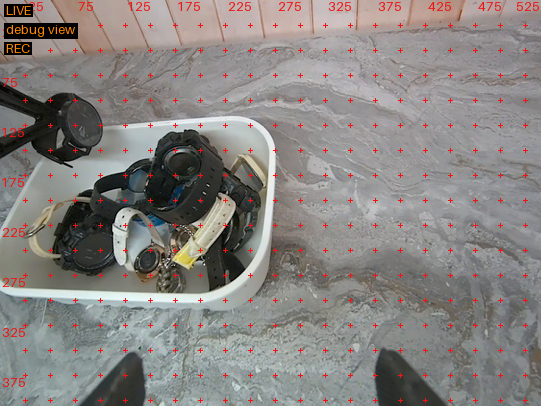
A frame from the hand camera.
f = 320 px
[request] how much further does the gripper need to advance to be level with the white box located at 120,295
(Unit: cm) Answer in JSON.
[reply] {"estimate_cm": 11.2}
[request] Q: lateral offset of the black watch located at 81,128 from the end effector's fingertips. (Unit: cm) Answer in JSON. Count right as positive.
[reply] {"right_cm": -15.5}
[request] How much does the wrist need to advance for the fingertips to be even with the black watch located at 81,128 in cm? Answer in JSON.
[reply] {"estimate_cm": 19.9}
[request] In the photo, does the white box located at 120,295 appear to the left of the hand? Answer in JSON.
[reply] {"estimate": true}
